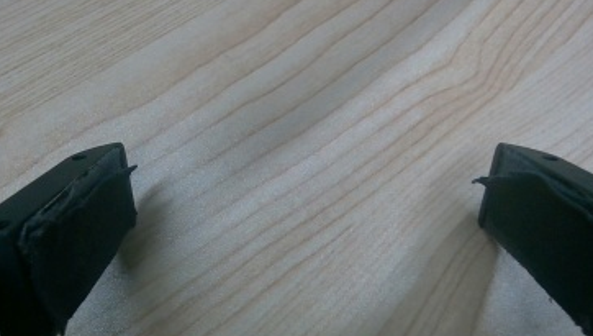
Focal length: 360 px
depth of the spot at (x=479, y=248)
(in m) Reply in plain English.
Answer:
The spot at (x=479, y=248) is at a depth of 0.104 meters.
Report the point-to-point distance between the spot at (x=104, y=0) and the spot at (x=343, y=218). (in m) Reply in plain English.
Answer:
The vector from the spot at (x=104, y=0) to the spot at (x=343, y=218) has a length of 0.117 meters.
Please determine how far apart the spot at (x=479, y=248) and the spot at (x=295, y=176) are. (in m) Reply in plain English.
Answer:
The estimated distance from the spot at (x=295, y=176) to the spot at (x=479, y=248) is 0.057 meters.
